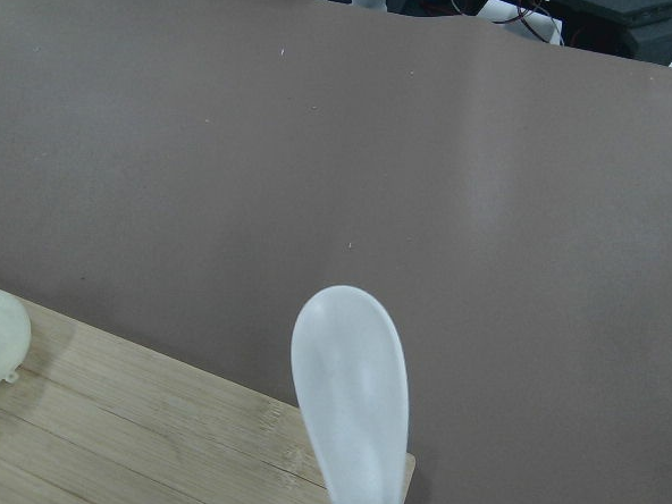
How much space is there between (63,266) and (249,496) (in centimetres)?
20.4

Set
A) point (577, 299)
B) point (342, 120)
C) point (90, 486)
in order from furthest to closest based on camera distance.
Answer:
point (342, 120) > point (577, 299) > point (90, 486)

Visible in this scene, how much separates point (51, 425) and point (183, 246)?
137 millimetres

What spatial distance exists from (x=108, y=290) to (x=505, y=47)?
14.97 inches

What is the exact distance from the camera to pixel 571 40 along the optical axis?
0.526 metres

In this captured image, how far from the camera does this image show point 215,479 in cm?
28.7

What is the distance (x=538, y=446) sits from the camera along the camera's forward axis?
1.002 feet

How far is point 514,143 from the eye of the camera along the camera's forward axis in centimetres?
41.2

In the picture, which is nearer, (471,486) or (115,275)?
(471,486)

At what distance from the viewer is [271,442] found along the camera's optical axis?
0.297 m

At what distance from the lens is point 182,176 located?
0.400m

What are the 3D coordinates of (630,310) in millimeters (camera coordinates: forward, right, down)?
(345, 192, 38)

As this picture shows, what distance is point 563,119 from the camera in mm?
424

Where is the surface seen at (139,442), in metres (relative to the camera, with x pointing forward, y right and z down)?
(0.297, -0.111, 0.107)

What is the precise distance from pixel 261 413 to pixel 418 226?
6.62 inches

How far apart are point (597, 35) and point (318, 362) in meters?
0.462

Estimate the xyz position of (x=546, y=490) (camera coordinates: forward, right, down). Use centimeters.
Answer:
(29.4, 11.8, 13.4)

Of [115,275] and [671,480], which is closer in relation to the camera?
[671,480]

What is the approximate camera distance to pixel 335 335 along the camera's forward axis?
193 millimetres

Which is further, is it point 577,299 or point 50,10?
point 50,10

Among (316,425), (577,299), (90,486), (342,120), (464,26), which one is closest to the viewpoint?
(316,425)

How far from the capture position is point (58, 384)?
0.312 metres
